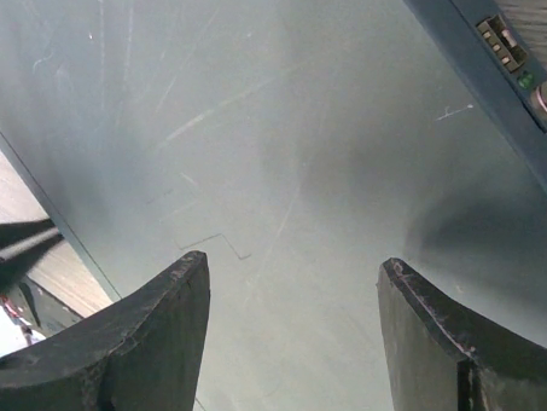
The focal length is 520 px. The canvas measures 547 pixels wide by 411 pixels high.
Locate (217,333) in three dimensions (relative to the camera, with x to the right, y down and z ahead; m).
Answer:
(-0.027, 0.063, 0.261)

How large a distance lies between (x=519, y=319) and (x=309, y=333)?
0.292ft

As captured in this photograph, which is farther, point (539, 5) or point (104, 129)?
point (104, 129)

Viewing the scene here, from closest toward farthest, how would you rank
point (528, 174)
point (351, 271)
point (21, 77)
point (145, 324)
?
point (145, 324)
point (528, 174)
point (351, 271)
point (21, 77)

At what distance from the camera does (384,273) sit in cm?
13.1

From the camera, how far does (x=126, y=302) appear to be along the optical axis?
0.348 ft

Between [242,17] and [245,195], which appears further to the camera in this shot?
[245,195]

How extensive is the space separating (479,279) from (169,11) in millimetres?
128

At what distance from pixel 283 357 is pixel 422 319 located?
0.146 meters

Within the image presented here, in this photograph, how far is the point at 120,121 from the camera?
228 mm

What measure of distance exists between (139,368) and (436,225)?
0.089 m

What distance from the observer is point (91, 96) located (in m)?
0.234

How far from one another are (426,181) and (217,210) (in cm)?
9.7

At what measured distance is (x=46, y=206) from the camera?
1.109 feet

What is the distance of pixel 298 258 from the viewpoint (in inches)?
7.47

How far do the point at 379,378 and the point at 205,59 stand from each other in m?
0.129

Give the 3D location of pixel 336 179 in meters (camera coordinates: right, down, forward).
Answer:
(0.019, -0.008, 0.159)

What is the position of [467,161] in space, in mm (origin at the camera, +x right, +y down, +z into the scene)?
(48, -11, 126)

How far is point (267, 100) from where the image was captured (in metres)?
0.162

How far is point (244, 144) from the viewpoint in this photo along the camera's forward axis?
0.591ft

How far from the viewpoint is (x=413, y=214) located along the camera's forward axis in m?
0.145

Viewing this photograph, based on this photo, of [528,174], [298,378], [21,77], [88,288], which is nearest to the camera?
[528,174]

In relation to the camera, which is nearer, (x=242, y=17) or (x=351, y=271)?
(x=242, y=17)
